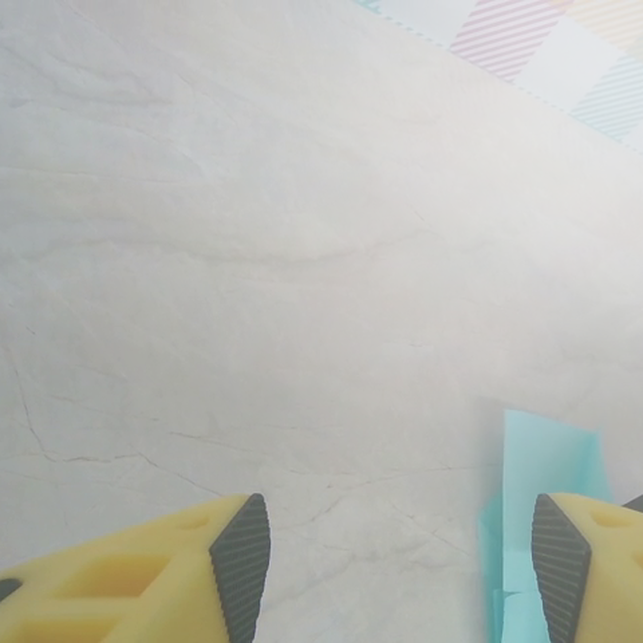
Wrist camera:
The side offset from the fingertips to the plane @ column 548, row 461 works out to 96 mm to the right.
